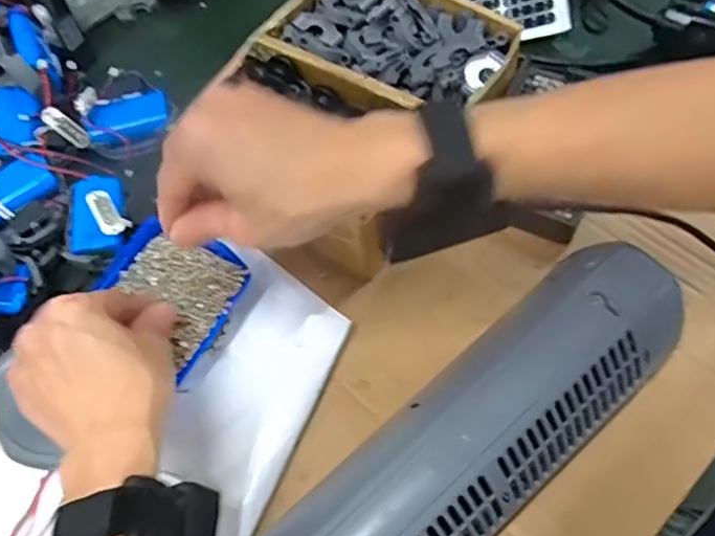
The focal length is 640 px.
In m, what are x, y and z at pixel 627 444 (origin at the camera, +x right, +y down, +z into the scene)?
(0.165, 0.108, 0.383)

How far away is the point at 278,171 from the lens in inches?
11.33

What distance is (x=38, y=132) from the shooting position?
50.6cm

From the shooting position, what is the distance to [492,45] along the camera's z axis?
464mm

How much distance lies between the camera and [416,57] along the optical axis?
1.576ft

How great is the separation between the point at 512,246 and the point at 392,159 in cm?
20.3

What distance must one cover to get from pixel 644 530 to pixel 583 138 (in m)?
0.234

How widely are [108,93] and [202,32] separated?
12.7 cm

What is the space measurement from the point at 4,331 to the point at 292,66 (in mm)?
282

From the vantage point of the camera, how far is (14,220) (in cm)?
46.8

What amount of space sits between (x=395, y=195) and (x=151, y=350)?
155 millimetres

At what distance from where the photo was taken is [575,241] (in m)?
0.449

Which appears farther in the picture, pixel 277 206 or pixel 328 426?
pixel 328 426

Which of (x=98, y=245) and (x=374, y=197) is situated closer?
(x=374, y=197)

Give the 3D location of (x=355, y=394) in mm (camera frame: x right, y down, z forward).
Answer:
(-1, 84, 417)

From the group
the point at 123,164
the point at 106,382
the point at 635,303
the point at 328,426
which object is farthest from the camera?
the point at 123,164

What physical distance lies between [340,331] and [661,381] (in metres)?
0.206

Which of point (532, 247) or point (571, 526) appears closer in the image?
point (571, 526)

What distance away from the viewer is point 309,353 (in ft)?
1.357

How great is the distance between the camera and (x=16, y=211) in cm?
47.0

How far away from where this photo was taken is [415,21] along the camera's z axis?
488 millimetres

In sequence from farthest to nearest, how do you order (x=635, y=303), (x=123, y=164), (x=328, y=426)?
1. (x=123, y=164)
2. (x=328, y=426)
3. (x=635, y=303)

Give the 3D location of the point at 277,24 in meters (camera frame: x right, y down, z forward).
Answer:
(-0.060, -0.180, 0.495)
